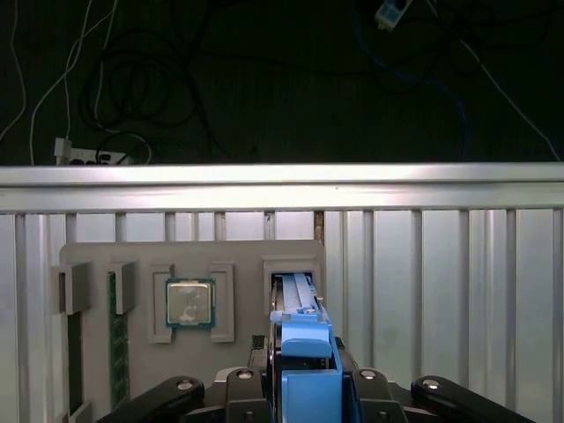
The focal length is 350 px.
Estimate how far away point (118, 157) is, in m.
1.097
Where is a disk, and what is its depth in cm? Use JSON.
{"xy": [304, 338], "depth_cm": 12.7}
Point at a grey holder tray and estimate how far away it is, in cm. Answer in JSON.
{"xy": [239, 256], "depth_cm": 27.3}
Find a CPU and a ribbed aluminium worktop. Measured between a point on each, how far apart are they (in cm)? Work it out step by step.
CPU: pixel (191, 302), depth ≈ 26.0 cm
Ribbed aluminium worktop: pixel (441, 292), depth ≈ 28.5 cm
Gap across the image ≈ 19.8 cm
Depth gap = 28.5 − 26.0 = 2.5 cm
Distance = √(gap across the image² + depth gap²) = √(19.8² + 2.5²) = 20.0 cm
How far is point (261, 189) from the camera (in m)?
0.281
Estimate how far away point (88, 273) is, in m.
0.267
